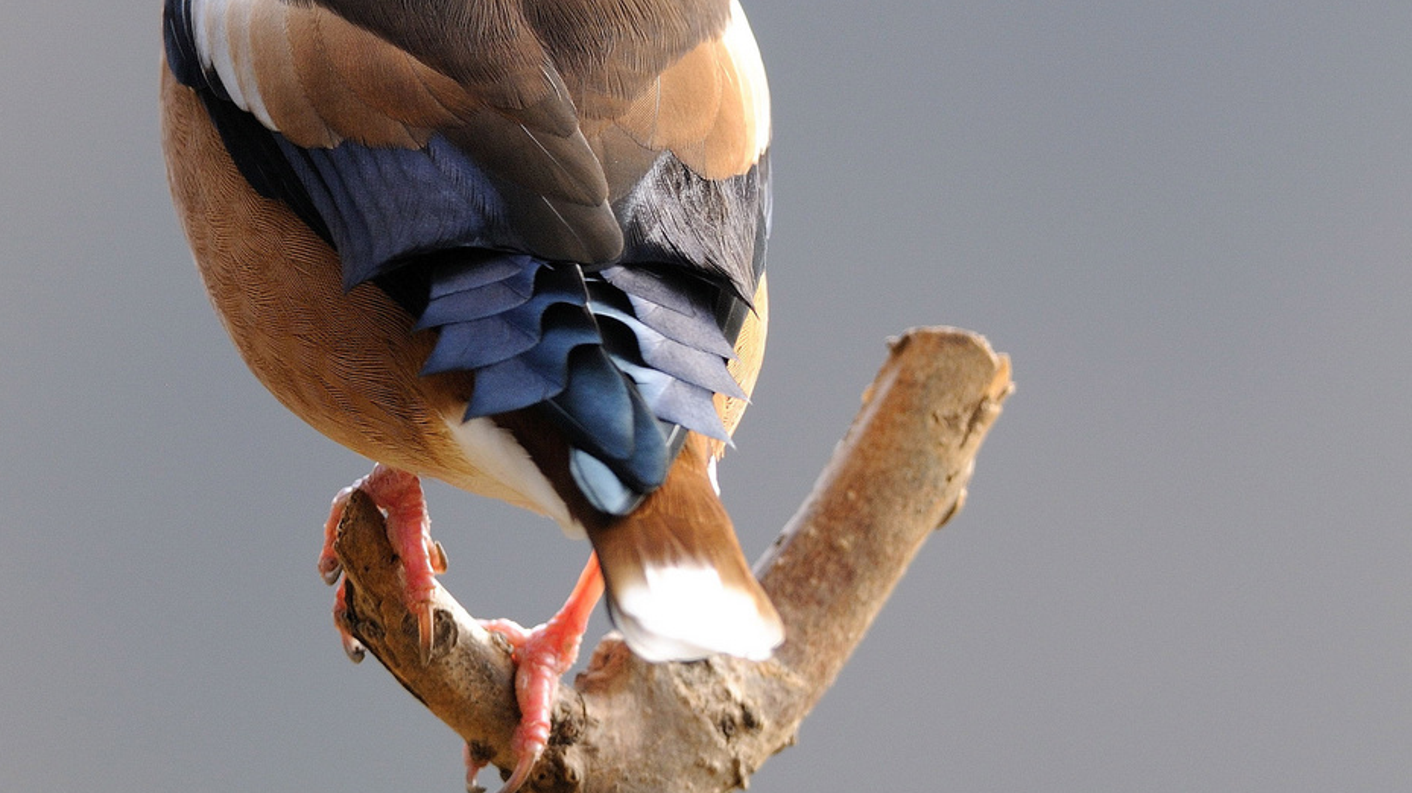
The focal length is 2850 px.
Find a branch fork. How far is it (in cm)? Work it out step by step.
Location: (719, 704)
Opposite edges: (478, 761), (1006, 395)
Size in the image = sqrt((1006 - 478)**2 + (761 - 395)**2) = 642 px
Physical size ~ 6.9 cm
Distance = focal length * physical size / size in the image = 2850 * 6.9 / 642 = 30.6 cm
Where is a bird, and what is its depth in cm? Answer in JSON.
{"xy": [499, 50], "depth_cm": 26.0}
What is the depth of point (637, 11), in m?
0.269
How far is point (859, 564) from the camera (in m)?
0.321
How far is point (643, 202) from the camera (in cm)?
25.6
